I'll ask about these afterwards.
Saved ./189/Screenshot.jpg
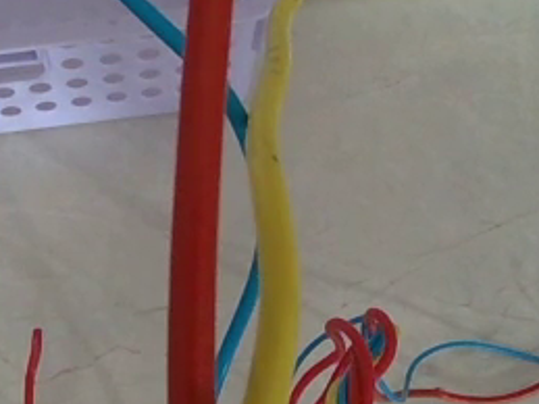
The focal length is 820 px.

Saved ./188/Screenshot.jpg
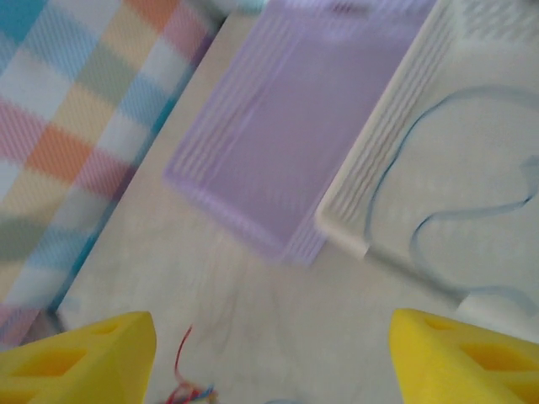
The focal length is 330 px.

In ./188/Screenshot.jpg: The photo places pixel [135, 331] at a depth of 8 cm.
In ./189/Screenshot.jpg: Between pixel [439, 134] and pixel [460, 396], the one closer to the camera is pixel [460, 396].
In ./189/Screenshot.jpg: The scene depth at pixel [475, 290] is 34 cm.
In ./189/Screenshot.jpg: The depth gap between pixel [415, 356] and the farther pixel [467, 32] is 7 cm.
